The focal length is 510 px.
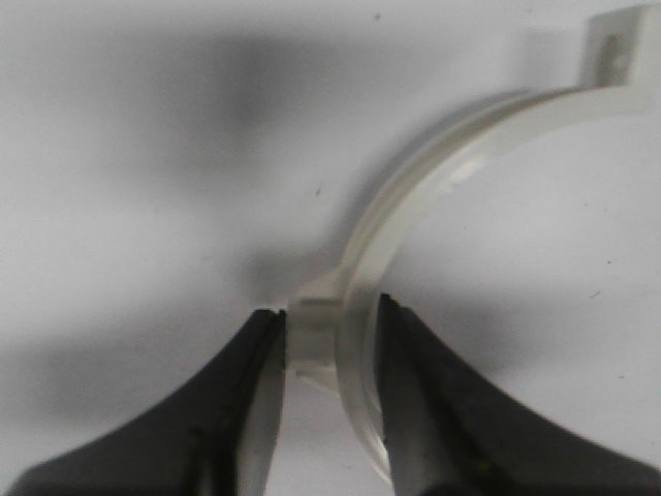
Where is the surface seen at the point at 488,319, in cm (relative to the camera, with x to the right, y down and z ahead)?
(4.9, 3.0, 16.0)

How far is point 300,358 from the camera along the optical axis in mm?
131

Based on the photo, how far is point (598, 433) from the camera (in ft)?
0.592

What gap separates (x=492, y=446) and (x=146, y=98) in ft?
0.345

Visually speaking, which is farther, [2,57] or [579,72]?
[579,72]

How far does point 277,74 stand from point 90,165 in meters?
0.051

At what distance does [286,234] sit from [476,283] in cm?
6.2

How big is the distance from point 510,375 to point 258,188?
103mm

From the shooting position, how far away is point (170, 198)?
12.9 centimetres

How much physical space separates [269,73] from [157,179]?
39 millimetres

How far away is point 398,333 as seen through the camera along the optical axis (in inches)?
4.20

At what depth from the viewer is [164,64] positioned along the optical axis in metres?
0.123

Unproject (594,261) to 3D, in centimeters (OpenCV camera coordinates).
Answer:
(8.5, 1.2, 16.6)

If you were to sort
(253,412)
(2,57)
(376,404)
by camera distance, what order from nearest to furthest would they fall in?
(253,412) → (2,57) → (376,404)

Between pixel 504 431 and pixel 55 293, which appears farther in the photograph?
pixel 55 293

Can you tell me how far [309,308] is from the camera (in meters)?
0.131

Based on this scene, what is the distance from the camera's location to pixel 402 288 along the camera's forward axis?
0.150m

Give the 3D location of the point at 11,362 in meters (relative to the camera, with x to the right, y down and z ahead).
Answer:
(-0.079, 0.034, 0.127)

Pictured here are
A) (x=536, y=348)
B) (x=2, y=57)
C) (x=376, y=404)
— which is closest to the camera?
(x=2, y=57)

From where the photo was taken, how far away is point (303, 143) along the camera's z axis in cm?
13.4

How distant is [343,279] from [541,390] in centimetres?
8.5

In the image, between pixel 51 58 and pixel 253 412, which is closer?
pixel 253 412

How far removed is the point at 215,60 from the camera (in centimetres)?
12.5
